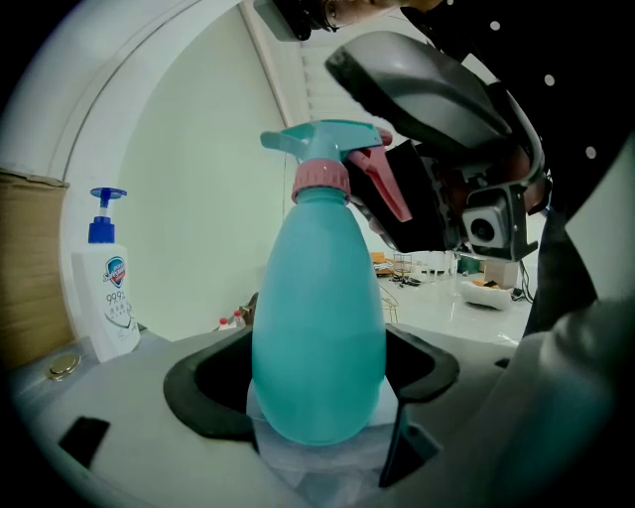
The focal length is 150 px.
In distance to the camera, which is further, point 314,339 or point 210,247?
point 210,247

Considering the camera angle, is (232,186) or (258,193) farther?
(258,193)

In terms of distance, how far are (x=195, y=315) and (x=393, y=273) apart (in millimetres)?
4396

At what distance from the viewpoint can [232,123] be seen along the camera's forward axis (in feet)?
2.106

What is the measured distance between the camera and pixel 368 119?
178.3 centimetres

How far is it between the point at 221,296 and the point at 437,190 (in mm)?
887

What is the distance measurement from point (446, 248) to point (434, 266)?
521.9 centimetres

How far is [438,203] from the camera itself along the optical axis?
0.306 ft

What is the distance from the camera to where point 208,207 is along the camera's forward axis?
59.0 cm

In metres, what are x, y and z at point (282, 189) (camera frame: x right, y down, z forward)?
(-0.453, -0.787, 1.748)

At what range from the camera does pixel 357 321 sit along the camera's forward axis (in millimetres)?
63

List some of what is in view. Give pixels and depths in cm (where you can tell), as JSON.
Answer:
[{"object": "teal spray bottle", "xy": [318, 327], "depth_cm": 5.8}, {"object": "pink collar", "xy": [320, 179], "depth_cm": 8.2}, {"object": "pink trigger", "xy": [381, 183], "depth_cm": 9.3}, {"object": "white soap pump bottle", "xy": [106, 297]}]

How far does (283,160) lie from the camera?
168.9 centimetres

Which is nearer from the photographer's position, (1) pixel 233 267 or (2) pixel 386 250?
(1) pixel 233 267

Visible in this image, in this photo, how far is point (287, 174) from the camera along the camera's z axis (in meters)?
1.925

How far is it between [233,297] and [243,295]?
11.6cm

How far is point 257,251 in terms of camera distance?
1.134m

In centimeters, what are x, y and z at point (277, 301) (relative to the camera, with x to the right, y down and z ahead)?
(-1.9, 2.2, 6.6)
